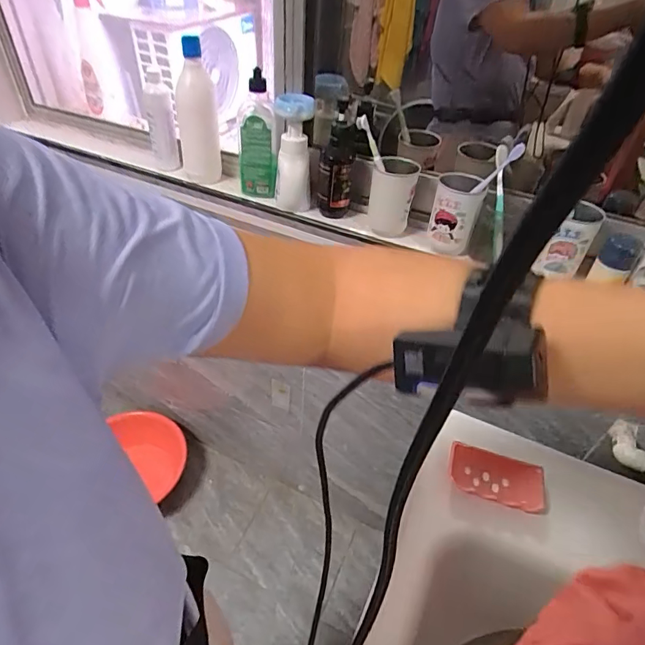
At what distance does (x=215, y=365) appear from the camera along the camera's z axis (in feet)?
4.379

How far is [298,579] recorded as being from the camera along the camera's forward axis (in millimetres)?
1326

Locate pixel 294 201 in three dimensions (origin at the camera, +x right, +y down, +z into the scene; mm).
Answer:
(-57, -242, 916)

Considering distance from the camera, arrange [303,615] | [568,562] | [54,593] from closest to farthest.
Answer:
1. [54,593]
2. [568,562]
3. [303,615]

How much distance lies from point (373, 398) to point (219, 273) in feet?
2.920

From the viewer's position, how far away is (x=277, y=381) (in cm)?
122.0

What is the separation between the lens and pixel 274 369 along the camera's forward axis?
1.185 metres

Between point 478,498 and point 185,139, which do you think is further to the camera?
point 185,139

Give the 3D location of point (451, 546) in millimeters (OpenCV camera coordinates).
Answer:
(175, 304, 621)

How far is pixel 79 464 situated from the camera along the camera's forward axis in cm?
21.6

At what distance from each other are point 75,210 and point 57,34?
123.8cm

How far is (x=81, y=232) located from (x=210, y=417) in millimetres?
1410

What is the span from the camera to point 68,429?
0.212 meters

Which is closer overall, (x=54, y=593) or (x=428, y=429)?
(x=428, y=429)

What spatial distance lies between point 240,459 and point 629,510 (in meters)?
1.229

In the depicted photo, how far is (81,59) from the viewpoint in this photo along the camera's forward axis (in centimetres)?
112.4

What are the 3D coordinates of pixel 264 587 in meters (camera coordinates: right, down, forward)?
(-0.168, 0.760, 1.313)

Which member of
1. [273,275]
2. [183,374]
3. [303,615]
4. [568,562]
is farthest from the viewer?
[183,374]

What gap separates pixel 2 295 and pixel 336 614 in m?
1.351

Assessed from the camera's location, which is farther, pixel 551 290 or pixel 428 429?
pixel 551 290

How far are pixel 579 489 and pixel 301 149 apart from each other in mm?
711

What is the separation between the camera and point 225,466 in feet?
5.369

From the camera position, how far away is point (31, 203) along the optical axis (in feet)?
0.622
